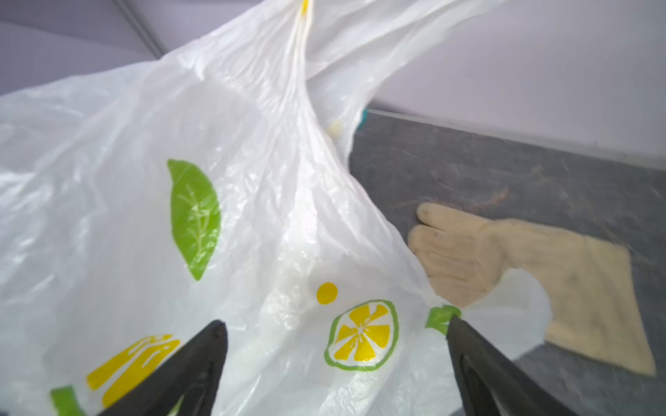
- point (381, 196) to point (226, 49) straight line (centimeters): 29
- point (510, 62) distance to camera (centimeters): 34
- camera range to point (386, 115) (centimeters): 48
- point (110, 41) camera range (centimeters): 59
